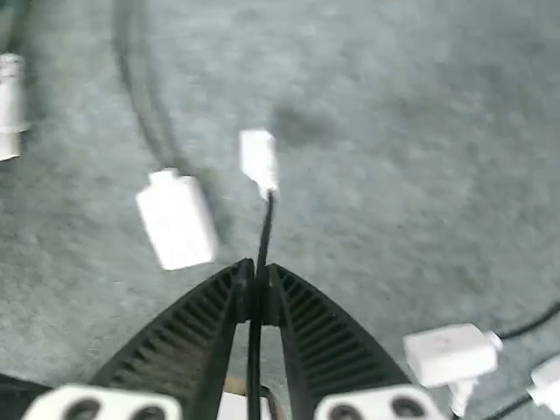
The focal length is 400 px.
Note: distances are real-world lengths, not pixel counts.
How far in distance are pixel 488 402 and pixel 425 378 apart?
0.08 m

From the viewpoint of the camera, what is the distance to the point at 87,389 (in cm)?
7.3

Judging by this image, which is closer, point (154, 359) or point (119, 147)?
point (154, 359)

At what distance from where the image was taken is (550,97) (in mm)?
233

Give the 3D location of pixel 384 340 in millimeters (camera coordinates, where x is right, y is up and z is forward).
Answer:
(75, -93, 275)

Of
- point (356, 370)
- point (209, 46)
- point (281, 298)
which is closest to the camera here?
point (356, 370)

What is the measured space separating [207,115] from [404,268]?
15.8 cm

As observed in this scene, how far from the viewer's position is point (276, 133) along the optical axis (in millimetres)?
233

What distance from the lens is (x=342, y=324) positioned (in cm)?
10.1

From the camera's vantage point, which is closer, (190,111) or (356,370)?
(356,370)

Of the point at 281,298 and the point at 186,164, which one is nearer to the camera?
the point at 281,298

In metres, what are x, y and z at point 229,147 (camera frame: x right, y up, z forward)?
(-0.027, 0.034, 0.235)

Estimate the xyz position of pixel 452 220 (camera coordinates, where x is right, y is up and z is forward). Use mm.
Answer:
(112, -10, 252)

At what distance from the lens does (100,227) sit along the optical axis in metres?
0.24

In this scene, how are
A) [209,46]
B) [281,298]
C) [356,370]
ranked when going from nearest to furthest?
[356,370], [281,298], [209,46]

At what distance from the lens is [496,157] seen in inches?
9.52

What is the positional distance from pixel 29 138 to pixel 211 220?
0.374ft

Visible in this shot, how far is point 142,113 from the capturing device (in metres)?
0.23

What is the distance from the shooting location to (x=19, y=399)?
0.889ft

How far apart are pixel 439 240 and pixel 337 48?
13.5 cm

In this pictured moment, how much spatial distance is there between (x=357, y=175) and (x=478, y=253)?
0.10 metres

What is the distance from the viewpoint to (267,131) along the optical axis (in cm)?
22.9

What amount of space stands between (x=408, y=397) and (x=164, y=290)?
209 millimetres
